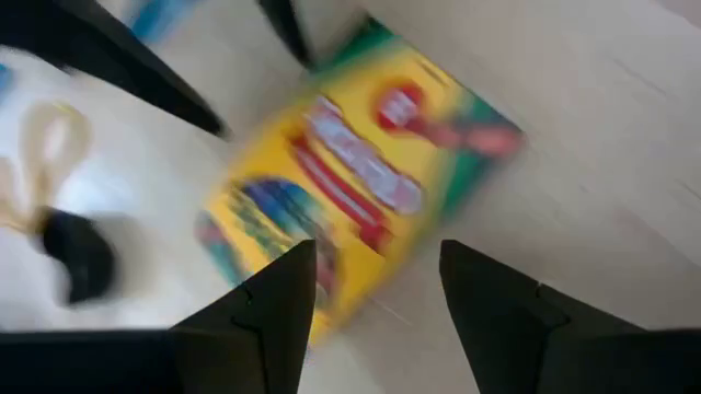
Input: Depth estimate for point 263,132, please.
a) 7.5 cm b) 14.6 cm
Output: b
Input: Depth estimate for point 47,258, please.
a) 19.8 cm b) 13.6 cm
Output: a
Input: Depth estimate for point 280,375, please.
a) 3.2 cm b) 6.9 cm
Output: b
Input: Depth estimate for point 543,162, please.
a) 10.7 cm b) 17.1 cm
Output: a
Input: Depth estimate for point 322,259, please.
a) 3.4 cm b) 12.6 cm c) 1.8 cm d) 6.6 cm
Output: b
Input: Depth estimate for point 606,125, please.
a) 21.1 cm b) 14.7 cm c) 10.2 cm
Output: c
